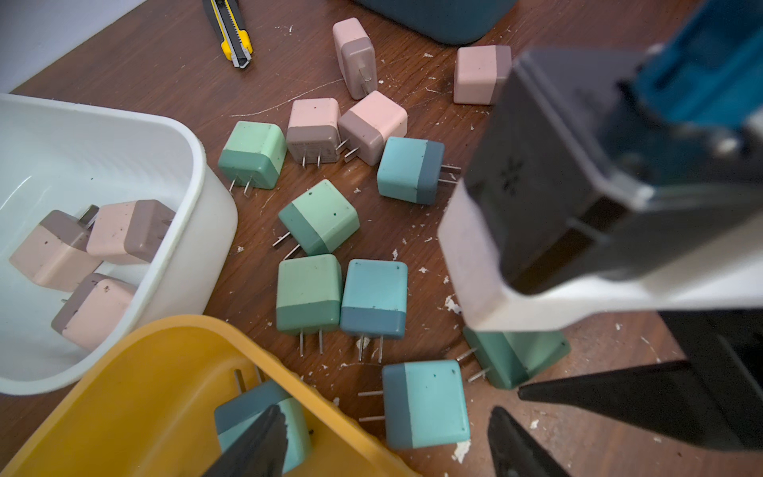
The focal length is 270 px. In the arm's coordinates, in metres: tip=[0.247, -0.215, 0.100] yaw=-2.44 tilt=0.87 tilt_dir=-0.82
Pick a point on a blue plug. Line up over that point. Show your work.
Blue plug: at (430, 403)
Spot straight below the gripper: (388, 401)
Error right in the picture ≈ 0.023 m
Error up in the picture ≈ -0.001 m
Picture right, in the arm's axes = (cos(yaw), sin(yaw)) = (cos(-2.44), sin(-2.44)) = (-0.764, -0.645)
Picture up, in the arm's axes = (-sin(yaw), cos(yaw)) = (0.645, -0.764)
Move = error right × picture right + error up × picture up = 0.023 × (-0.764, -0.645) + (-0.001) × (0.645, -0.764) = (-0.018, -0.014) m
Target = tip + move = (0.247, -0.215) + (-0.018, -0.014) = (0.229, -0.229) m
Distance to move = √((-0.018)² + (-0.014)²) = 0.023 m
Lined up before moving (within 0.02 m)? 0.023 ≥ 0.02, so no
